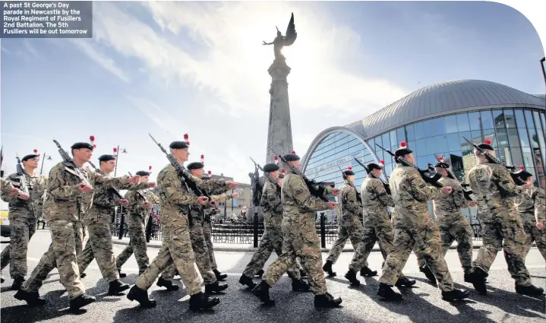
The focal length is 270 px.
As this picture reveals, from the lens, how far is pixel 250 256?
8.45 metres

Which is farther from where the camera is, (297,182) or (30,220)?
(30,220)

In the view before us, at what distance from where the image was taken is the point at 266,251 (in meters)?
4.89

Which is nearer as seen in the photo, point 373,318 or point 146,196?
point 373,318

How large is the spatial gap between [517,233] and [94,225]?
6.63 meters

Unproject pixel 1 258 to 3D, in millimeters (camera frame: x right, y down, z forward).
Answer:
(-4893, 1754, 4918)

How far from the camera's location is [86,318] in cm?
309

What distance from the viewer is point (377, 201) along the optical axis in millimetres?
5121

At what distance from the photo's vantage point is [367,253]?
15.8ft

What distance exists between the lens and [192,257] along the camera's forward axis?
11.6 feet

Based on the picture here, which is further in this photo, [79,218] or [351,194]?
[351,194]

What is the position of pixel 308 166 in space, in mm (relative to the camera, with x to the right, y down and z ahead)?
(6394, 952, 48812)

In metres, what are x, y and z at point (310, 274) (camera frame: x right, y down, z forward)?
(0.50, 1.48, 3.57)

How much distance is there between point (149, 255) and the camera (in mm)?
8141

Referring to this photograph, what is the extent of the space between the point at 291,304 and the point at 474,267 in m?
2.90

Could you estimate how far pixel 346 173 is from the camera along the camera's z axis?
20.3 ft

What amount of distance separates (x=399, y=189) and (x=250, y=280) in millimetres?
2773

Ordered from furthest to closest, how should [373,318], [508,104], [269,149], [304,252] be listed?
[508,104]
[269,149]
[304,252]
[373,318]

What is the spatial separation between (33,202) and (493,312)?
732 cm

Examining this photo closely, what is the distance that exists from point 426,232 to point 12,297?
6.04 metres

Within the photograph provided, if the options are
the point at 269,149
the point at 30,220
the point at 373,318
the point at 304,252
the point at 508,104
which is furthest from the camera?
the point at 508,104

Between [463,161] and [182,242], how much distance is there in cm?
2799

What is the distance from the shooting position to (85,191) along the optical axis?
346 centimetres
